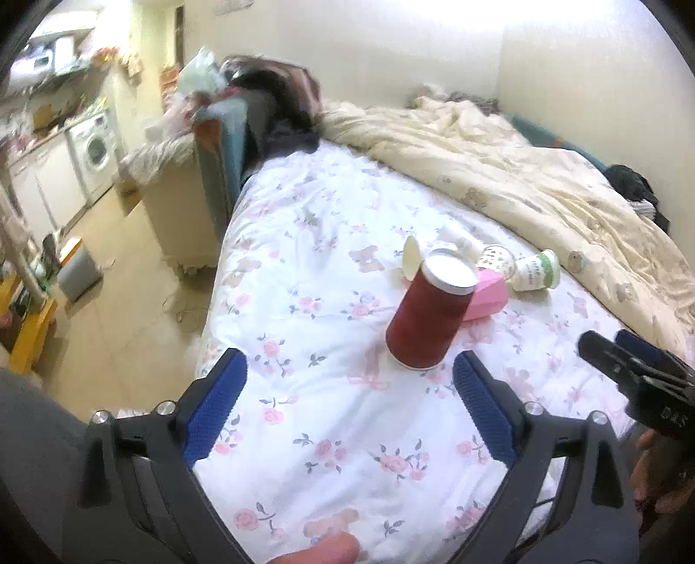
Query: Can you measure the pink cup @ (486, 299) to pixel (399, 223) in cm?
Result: Best guess: 25.7 cm.
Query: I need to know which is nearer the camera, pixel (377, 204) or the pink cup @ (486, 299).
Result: Pretty sure it's the pink cup @ (486, 299).
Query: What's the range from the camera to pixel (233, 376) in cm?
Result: Roughly 9.7 cm from the viewpoint.
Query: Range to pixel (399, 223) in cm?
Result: Maybe 52.6 cm.
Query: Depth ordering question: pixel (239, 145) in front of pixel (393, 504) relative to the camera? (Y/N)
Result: N
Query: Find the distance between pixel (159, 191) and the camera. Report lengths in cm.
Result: Somewhere near 65.1 cm.
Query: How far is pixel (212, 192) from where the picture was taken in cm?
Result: The depth is 51.0 cm.
